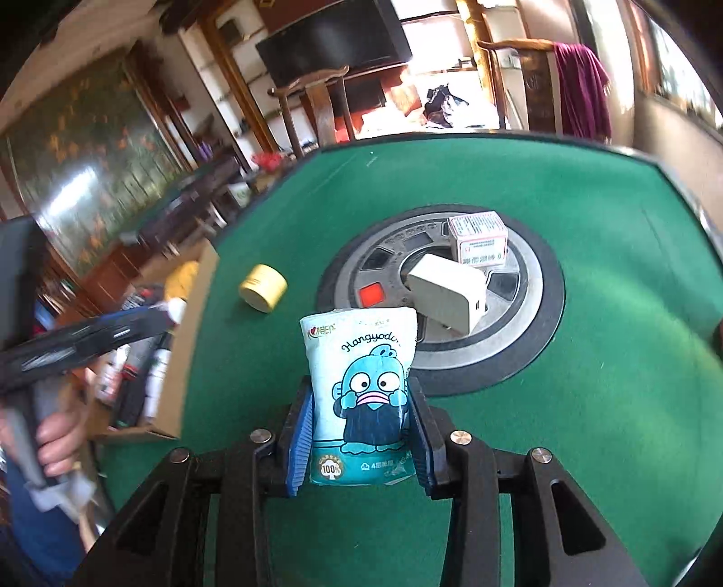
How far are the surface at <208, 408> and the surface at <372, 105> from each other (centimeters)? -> 234.4 cm
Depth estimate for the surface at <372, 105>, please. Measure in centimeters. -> 177.8 cm
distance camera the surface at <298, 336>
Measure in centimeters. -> 24.9 cm
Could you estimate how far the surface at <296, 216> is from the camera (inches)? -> 16.4 in
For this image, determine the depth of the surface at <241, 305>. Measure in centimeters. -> 31.0 cm
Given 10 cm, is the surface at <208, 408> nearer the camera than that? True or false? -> false
